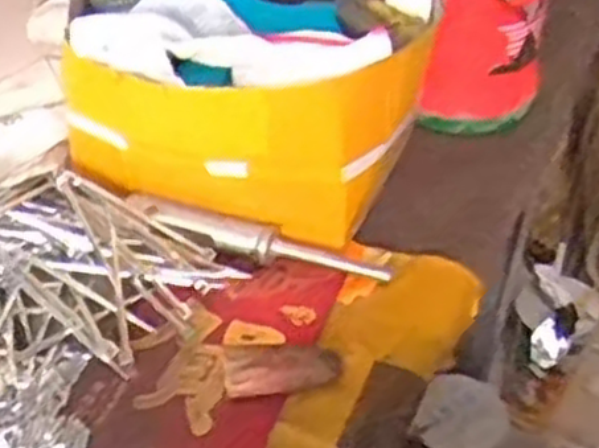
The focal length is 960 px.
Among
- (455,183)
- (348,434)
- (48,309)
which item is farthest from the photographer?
(455,183)

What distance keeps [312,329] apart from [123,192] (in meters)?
0.131

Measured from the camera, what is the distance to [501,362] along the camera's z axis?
1.077 m

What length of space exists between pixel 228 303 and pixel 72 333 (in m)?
0.074

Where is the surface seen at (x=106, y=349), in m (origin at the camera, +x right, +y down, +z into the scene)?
(-0.085, 0.056, 0.418)

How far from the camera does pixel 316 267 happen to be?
45.9 cm

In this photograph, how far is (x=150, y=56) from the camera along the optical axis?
0.414 meters

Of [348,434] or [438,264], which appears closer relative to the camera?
[348,434]

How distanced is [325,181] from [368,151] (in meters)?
0.024

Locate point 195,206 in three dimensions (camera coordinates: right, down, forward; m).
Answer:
(-0.052, -0.008, 0.471)

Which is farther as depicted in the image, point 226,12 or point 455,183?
point 455,183

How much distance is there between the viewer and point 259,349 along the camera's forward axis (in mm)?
414

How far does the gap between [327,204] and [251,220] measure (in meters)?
0.039

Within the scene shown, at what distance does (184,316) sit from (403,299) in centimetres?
10.1

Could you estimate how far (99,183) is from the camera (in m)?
0.492

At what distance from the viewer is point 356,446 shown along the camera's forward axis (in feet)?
1.286

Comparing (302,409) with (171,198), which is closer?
(302,409)

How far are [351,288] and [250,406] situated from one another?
86mm

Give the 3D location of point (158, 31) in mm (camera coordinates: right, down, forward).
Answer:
(-63, -86, 421)

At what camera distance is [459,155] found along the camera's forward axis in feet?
1.818

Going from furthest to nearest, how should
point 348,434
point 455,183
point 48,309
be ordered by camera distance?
point 455,183 > point 48,309 > point 348,434

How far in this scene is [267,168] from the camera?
444mm

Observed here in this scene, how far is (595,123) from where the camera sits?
3.994ft
